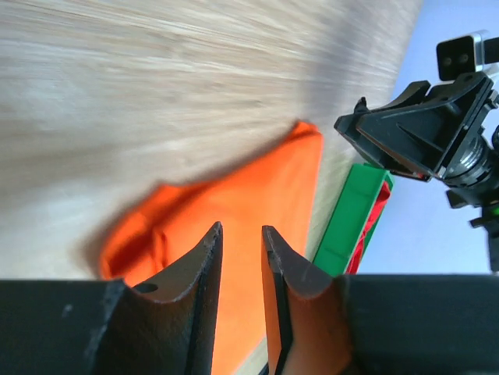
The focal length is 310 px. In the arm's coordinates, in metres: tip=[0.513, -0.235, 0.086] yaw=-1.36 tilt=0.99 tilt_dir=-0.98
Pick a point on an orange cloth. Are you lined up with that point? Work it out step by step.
Orange cloth: pixel (270, 191)
Going straight down, the gripper lands at: (153, 186)
Gap right in the image: about 0.102 m
Gap up in the image: about -0.049 m
Image right, in the arm's axes = (cos(yaw), sin(yaw)) = (cos(-1.36), sin(-1.36)) = (0.209, -0.978)
Image up, in the arm's axes = (-sin(yaw), cos(yaw)) = (0.978, 0.209)
Move = gap right * image right + gap up * image up = 0.102 * (0.209, -0.978) + (-0.049) * (0.978, 0.209) = (-0.027, -0.110) m
Target = tip + move = (0.513, -0.235) + (-0.027, -0.110) = (0.486, -0.345) m
Length of the move = sqrt((-0.027)^2 + (-0.110)^2) = 0.113 m
Lined up (within 0.02 m)? 0.113 >= 0.02, so no
